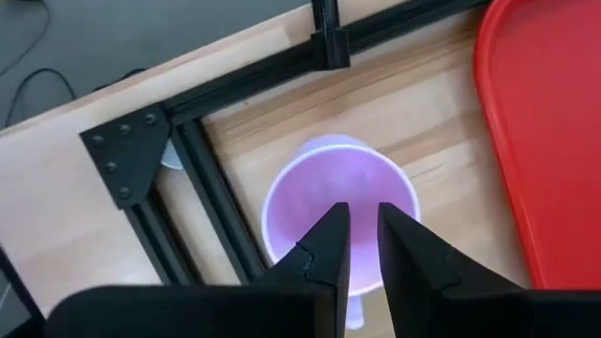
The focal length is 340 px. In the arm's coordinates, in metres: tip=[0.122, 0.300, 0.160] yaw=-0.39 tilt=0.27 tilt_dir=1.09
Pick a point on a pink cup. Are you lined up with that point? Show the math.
Pink cup: pixel (338, 171)
Spot straight below the gripper: (345, 171)
Error right in the image ≈ -0.005 m
Error up in the image ≈ 0.000 m
Image right, in the arm's axes = (cos(yaw), sin(yaw)) = (cos(-0.39), sin(-0.39)) = (0.925, -0.380)
Image up, in the arm's axes = (-sin(yaw), cos(yaw)) = (0.380, 0.925)
Move = error right × image right + error up × image up = -0.005 × (0.925, -0.380) + 0.000 × (0.380, 0.925) = (-0.005, 0.002) m
New position = tip + move = (0.122, 0.300) + (-0.005, 0.002) = (0.117, 0.302) m
Length of the move = √((-0.005)² + 0.002²) = 0.005 m
Lined up (within 0.02 m)? 0.005 < 0.02, so yes
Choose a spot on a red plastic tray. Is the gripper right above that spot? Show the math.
Red plastic tray: pixel (572, 66)
Spot straight below the gripper: (345, 171)
Error right in the image ≈ 0.184 m
Error up in the image ≈ 0.082 m
Image right, in the arm's axes = (cos(yaw), sin(yaw)) = (cos(-0.39), sin(-0.39)) = (0.925, -0.380)
Image up, in the arm's axes = (-sin(yaw), cos(yaw)) = (0.380, 0.925)
Move = error right × image right + error up × image up = 0.184 × (0.925, -0.380) + 0.082 × (0.380, 0.925) = (0.201, 0.006) m
New position = tip + move = (0.122, 0.300) + (0.201, 0.006) = (0.323, 0.306) m
Length of the move = √(0.201² + 0.006²) = 0.201 m
Lined up (within 0.02 m)? 0.201 ≥ 0.02, so no
